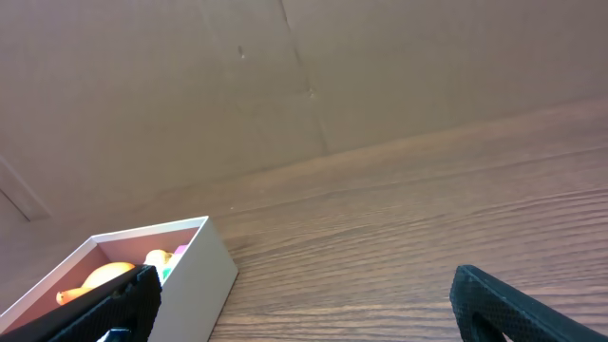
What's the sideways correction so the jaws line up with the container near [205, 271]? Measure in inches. Laterally, the container near [205, 271] lies away from the gripper tips by 4.1 inches to the left.
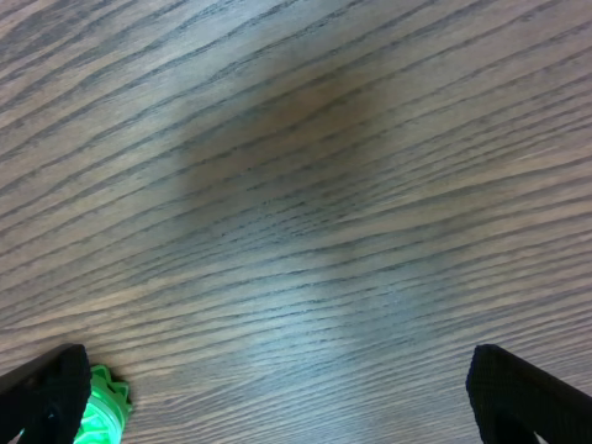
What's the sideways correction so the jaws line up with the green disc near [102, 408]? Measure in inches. Laterally, the green disc near [102, 408] lies away from the gripper tips by 3.3 inches to the left.
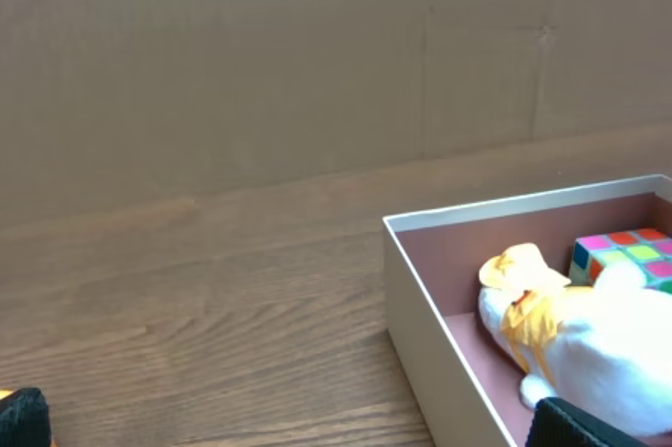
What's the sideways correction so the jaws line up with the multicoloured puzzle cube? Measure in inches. Laterally, the multicoloured puzzle cube lies away from the gripper tips by 8.5 inches to the right.
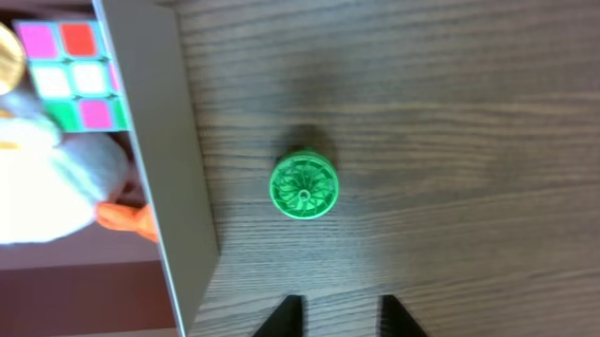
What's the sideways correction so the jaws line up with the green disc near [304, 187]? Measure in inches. Laterally, the green disc near [304, 187] lies away from the gripper tips by 0.9 inches to the left.
